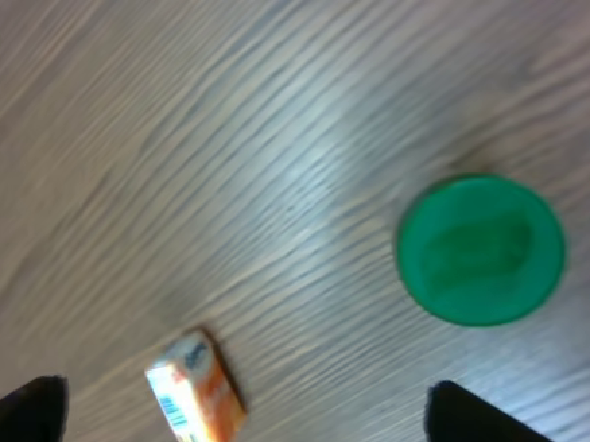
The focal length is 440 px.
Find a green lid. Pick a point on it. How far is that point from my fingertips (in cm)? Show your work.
Where the fingertips would meet: at (247, 401), depth ≈ 9.5 cm
Green lid: at (481, 247), depth ≈ 18.2 cm
Ahead = object depth - fingertip depth = 18.2 - 9.5 = 8.7 cm
Right of the fingertips ≈ 9.8 cm
Down from the fingertips ≈ -3.2 cm
Straight-line distance = √(ahead² + right² + down²) = √(8.7² + 9.8² + (-3.2)²) = 13.5 cm
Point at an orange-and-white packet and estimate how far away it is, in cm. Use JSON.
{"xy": [190, 383], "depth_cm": 28.0}
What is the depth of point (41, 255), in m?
0.354
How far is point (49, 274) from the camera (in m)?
0.356
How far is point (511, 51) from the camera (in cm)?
23.4
